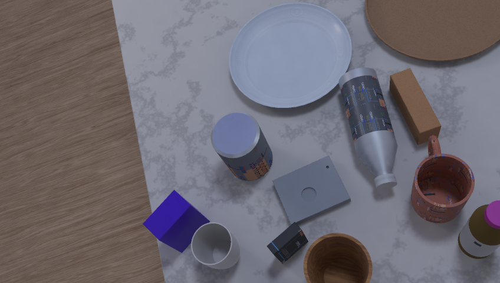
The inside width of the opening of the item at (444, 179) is 7 cm.
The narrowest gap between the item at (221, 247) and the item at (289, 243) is 5 cm.
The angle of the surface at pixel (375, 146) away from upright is 64 degrees.
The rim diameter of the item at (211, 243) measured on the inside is 6 cm.
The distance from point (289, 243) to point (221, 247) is 13 cm.
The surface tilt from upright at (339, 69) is 59 degrees.
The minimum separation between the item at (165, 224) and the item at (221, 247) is 3 cm.
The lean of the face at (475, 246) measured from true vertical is 0 degrees.
